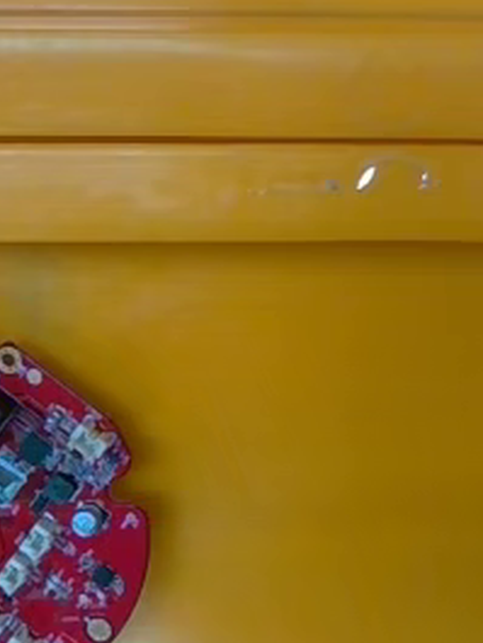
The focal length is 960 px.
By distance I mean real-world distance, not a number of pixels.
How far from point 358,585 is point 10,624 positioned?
8.9cm

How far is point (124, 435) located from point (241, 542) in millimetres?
41

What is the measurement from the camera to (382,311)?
0.225 metres

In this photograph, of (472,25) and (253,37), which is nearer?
(253,37)

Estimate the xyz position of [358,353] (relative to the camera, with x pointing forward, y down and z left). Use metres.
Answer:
(0.227, 0.008, -0.028)

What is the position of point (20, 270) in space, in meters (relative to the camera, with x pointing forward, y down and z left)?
(0.224, -0.011, 0.050)

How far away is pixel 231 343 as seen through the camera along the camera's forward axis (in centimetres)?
22.7

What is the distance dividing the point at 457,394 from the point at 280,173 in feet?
0.319

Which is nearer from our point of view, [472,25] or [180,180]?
[180,180]

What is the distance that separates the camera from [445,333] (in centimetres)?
22.6

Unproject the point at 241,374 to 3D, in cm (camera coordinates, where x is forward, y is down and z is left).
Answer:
(22.9, 1.3, 0.0)

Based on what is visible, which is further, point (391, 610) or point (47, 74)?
point (391, 610)

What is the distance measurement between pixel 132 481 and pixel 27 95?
111 millimetres

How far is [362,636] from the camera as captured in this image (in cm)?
24.6

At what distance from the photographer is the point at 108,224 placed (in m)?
0.156

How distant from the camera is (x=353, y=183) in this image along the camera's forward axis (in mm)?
154

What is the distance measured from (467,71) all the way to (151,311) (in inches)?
3.94

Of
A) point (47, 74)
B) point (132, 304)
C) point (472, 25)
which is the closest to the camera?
point (47, 74)

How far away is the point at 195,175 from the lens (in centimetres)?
15.4

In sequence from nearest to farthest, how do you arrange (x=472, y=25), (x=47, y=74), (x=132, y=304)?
(x=47, y=74), (x=472, y=25), (x=132, y=304)

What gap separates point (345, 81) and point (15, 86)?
1.97 inches

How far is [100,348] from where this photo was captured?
0.747ft

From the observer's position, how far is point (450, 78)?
5.93 inches
